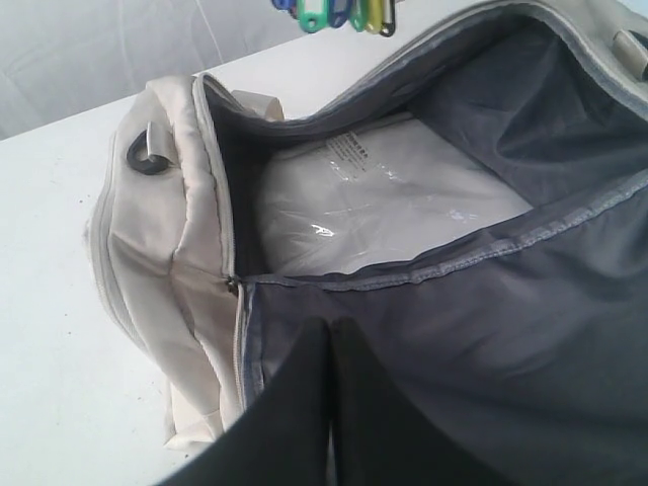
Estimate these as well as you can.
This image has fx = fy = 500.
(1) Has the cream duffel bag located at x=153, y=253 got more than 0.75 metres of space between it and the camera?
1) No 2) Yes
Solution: 1) No
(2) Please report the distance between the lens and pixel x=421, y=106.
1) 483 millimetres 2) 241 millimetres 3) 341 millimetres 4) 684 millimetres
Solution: 1) 483 millimetres
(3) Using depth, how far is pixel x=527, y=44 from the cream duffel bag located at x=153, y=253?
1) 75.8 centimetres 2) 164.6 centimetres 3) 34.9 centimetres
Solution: 3) 34.9 centimetres
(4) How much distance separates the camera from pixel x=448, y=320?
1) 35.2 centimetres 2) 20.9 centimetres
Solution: 1) 35.2 centimetres
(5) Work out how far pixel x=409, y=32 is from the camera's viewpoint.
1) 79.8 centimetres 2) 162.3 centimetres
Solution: 1) 79.8 centimetres
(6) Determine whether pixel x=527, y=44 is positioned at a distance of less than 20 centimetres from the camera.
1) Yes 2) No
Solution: 2) No
